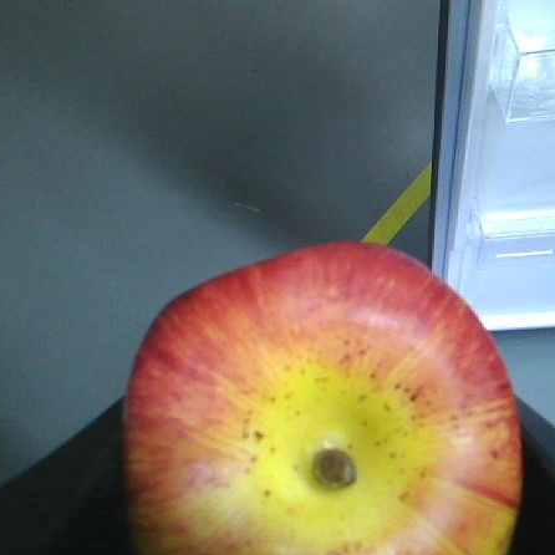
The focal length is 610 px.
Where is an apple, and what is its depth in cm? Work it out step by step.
Pixel: (322, 438)
Edge pixels: (125, 419), (517, 419)
Size in the image = 517 − 125 = 392 px
Real size ≈ 6.1 cm
Depth = focal length × real size / size in the image = 610 × 6.1 / 392 = 9.5 cm
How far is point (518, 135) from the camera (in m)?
0.711
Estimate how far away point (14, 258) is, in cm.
148.7
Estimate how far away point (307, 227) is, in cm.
142.1
